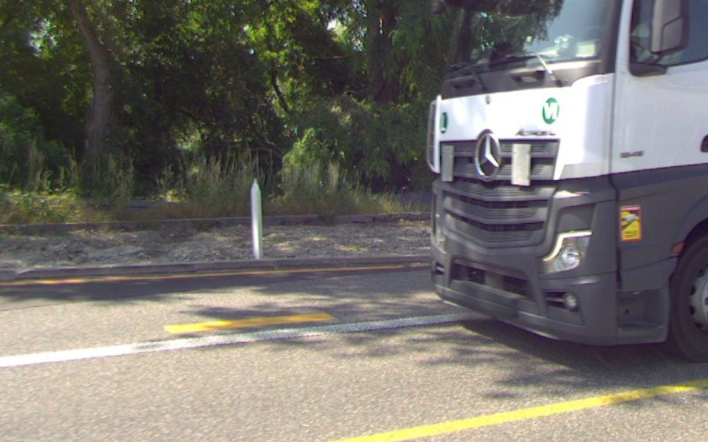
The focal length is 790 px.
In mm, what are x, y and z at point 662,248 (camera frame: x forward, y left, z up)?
(6050, -2459, -215)

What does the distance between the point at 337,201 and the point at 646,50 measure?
10689mm

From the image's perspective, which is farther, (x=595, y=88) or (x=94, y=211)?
(x=94, y=211)

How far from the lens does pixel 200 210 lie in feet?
48.2

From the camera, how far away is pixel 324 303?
8.16 meters

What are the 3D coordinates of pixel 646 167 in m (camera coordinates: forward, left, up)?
(5.84, -2.25, 0.39)

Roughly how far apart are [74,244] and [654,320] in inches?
356

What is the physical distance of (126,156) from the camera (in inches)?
868

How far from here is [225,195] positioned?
15108 mm

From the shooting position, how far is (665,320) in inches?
228

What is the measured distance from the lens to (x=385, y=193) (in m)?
16.9

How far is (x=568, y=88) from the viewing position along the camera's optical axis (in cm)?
658

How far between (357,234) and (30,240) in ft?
16.6

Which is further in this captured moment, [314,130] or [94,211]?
[314,130]

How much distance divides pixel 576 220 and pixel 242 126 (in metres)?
17.9

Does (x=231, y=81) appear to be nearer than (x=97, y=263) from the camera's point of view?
No

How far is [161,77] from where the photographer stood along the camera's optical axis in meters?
23.5

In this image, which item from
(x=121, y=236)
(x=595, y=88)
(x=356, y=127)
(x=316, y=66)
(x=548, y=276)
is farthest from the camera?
(x=316, y=66)

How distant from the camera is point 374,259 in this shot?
37.1ft

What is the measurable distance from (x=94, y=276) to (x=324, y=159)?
10110 millimetres

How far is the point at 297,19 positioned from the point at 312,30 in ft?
2.50

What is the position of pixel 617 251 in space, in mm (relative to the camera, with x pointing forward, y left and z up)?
(6137, -2113, -237)

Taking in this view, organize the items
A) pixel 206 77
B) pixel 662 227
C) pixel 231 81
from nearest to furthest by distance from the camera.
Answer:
pixel 662 227
pixel 231 81
pixel 206 77
